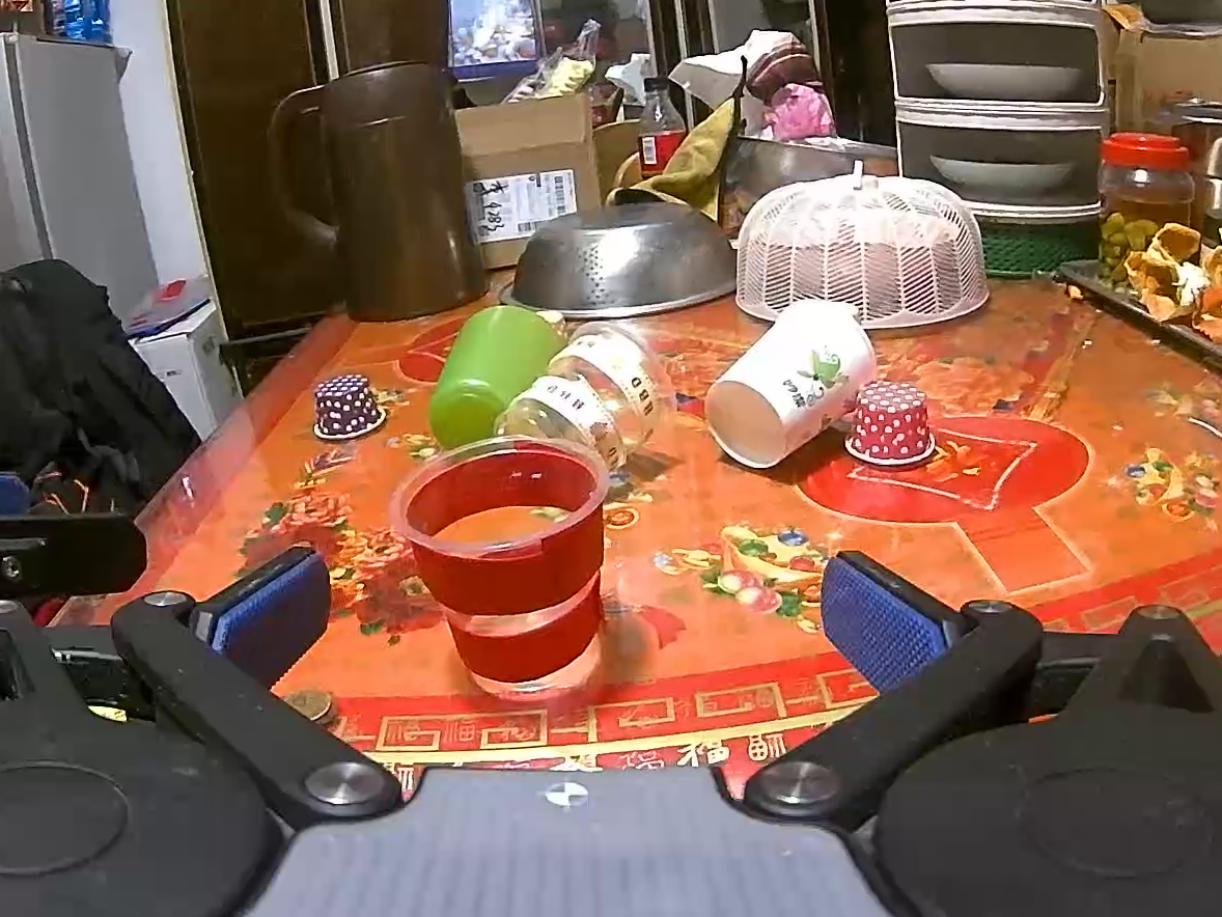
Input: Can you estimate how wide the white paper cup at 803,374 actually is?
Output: The white paper cup at 803,374: about 5.7cm.
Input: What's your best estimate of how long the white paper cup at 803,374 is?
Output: My estimate is 9.9cm.
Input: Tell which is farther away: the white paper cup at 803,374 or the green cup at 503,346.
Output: The farther one is the green cup.
